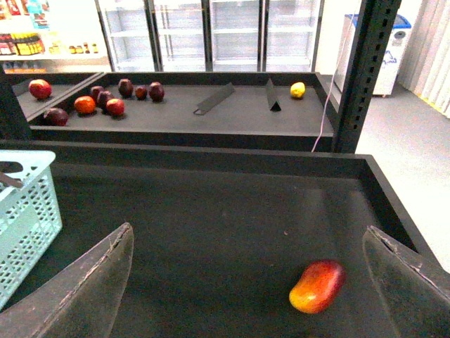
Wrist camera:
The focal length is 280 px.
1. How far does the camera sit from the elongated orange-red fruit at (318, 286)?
Around 18.1 in.
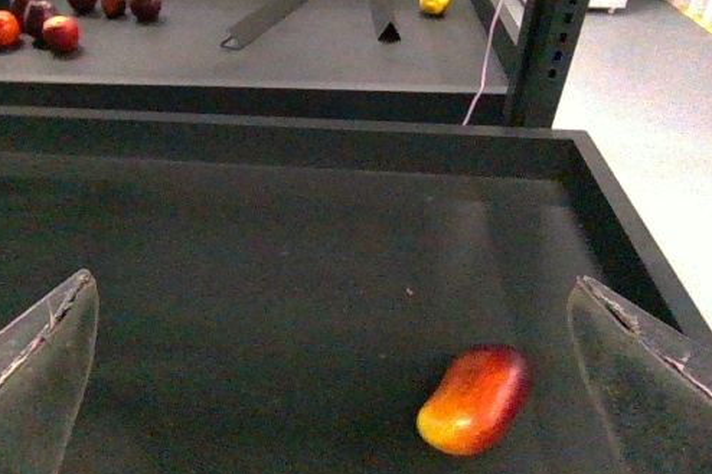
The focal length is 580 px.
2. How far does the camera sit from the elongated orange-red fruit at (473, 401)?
Around 18.1 in.
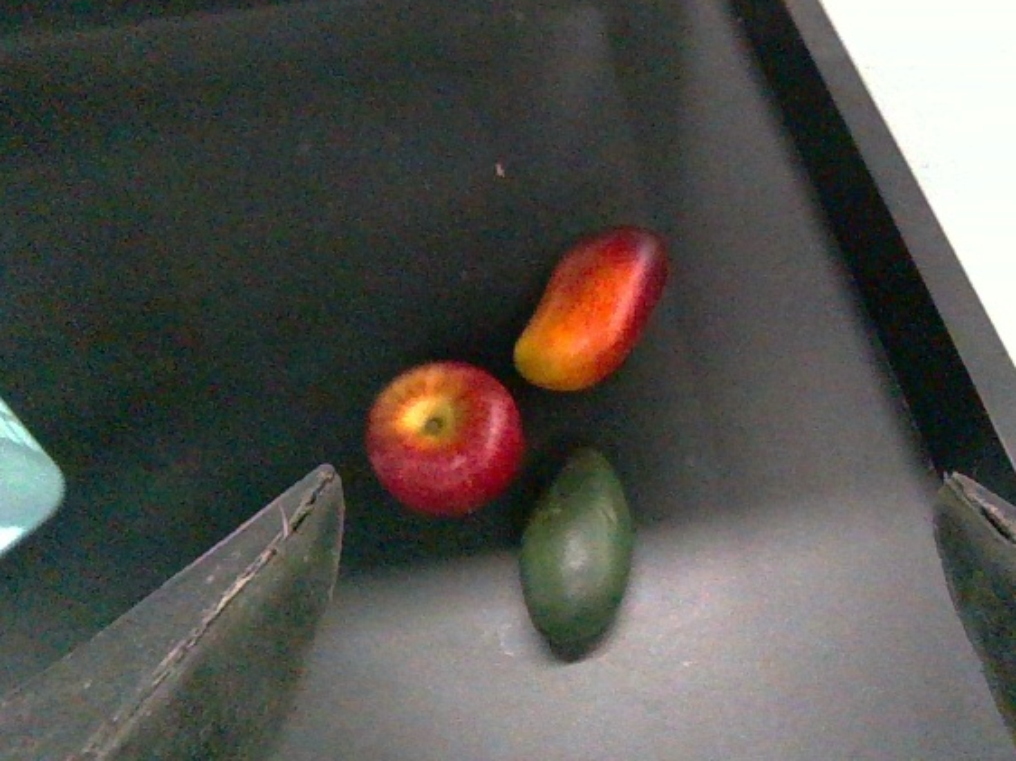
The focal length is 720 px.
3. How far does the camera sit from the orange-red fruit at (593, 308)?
Around 15.9 in.
